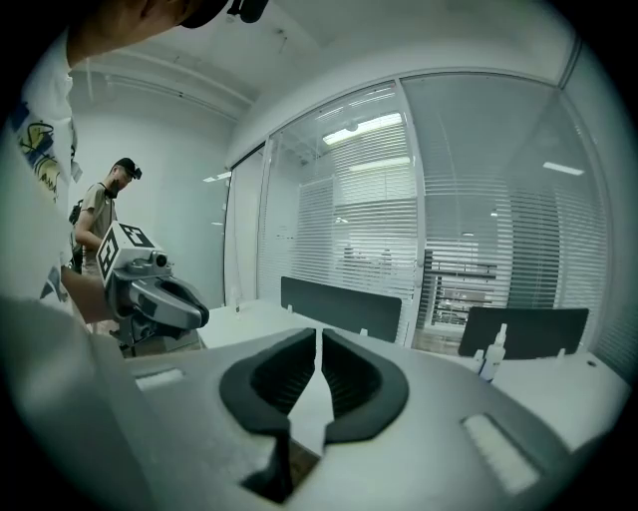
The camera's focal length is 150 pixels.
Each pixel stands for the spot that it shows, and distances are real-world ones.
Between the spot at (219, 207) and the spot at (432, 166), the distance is 233.9 centimeters.
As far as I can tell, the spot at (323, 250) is 91.0 centimeters from the camera.
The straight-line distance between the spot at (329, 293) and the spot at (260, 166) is 145.4 centimeters.
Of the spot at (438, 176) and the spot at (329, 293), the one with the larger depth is the spot at (329, 293).
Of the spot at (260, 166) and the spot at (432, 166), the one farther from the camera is the spot at (260, 166).
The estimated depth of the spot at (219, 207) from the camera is 184.7 centimeters.
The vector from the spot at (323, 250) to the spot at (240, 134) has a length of 228.3 centimeters.
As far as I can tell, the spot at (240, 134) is 174.3 centimeters from the camera.
